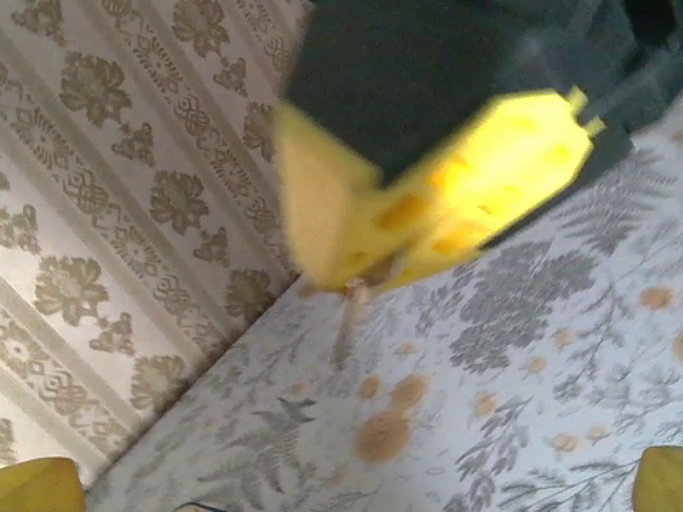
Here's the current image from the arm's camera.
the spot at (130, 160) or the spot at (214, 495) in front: The spot at (214, 495).
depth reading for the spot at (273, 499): 16 in.
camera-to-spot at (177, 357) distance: 24 in.
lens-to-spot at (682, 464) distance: 3 in.
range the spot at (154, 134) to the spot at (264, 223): 6 in.
